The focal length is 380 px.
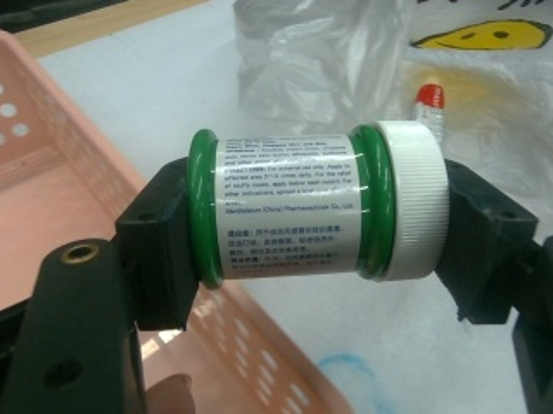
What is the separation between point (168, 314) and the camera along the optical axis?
0.066 m

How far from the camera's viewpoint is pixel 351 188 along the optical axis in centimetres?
7.3

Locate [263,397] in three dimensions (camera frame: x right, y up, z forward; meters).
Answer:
(-0.005, -0.082, 0.161)

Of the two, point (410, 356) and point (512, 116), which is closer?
point (410, 356)

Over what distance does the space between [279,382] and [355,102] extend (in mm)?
254

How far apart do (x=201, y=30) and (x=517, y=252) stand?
0.413 m

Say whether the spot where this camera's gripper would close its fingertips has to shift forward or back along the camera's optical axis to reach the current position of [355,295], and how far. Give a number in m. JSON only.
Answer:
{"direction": "forward", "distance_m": 0.109}

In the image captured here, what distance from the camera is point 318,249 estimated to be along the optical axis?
7.3cm

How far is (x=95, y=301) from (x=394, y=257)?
5.2cm

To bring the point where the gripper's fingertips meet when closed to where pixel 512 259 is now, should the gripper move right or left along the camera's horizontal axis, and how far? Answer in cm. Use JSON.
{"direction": "right", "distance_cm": 2.9}

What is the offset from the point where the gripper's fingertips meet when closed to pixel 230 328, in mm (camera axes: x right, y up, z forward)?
(-27, -52, 40)

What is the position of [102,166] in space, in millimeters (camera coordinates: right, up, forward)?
(-82, 19, 180)

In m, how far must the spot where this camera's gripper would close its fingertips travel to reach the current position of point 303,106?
0.233

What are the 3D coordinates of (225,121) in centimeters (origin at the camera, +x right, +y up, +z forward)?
(-4.1, 7.0, 30.9)

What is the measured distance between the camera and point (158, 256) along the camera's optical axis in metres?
0.061

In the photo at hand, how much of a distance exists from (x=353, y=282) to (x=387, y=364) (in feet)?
0.162

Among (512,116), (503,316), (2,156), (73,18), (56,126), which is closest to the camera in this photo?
(503,316)

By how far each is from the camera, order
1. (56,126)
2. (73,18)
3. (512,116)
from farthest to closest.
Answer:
(73,18) → (512,116) → (56,126)

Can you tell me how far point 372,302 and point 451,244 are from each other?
0.153 m

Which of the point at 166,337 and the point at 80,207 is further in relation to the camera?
the point at 80,207

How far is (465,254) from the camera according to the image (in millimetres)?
66

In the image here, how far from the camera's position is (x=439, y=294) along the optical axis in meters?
0.219

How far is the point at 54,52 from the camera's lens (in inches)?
14.75

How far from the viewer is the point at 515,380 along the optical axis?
0.189 m

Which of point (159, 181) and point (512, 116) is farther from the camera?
point (512, 116)

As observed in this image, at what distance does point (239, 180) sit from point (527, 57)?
0.440 meters

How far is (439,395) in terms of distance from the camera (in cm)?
18.4
